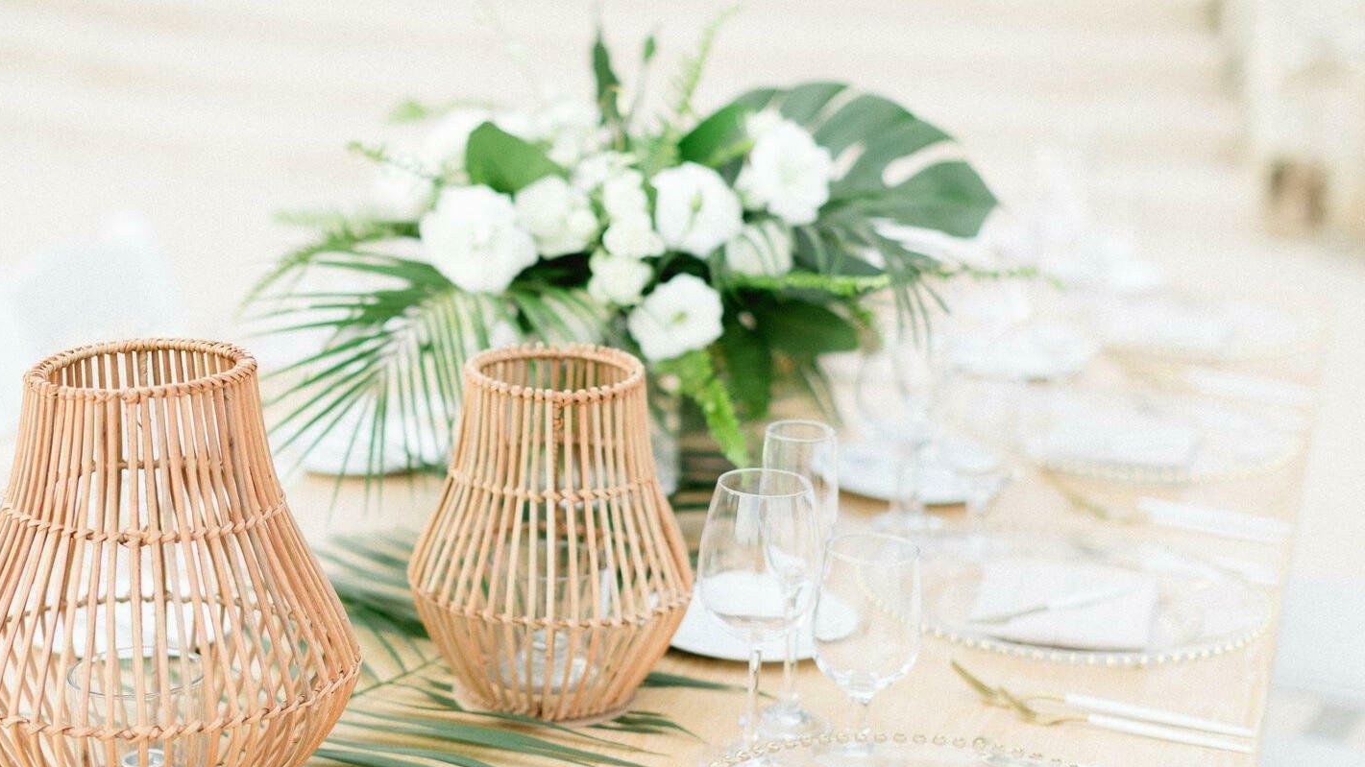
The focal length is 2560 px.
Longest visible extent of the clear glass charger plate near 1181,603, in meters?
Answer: Roughly 0.30 metres
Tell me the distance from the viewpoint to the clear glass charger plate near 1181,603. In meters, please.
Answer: Roughly 2.15 metres
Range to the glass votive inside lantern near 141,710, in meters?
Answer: Roughly 1.64 metres
